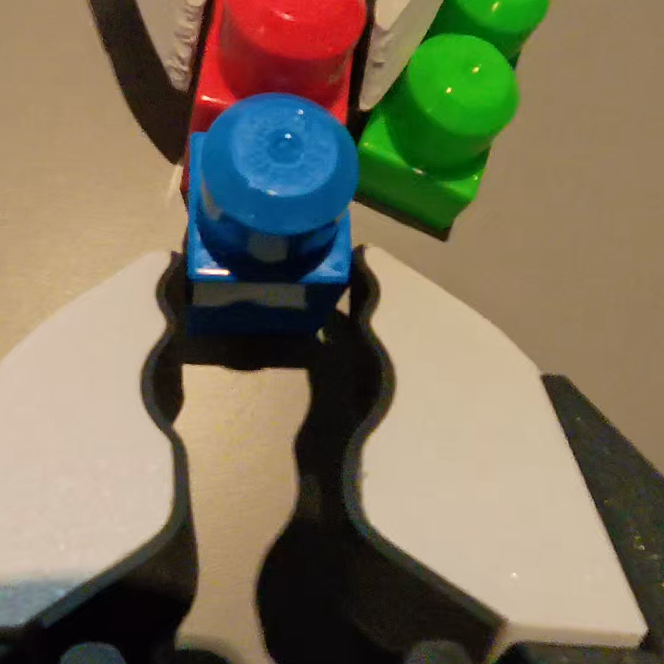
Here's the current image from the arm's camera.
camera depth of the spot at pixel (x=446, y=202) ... 0.166 m
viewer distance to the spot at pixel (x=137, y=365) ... 0.094 m
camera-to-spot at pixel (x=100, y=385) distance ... 0.090 m
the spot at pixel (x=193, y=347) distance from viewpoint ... 0.152 m
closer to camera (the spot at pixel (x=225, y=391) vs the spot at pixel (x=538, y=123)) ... The spot at pixel (x=225, y=391)
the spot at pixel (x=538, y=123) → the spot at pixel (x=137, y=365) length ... 0.154 m
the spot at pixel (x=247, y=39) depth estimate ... 0.117 m
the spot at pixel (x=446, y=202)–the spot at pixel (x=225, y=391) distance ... 0.072 m
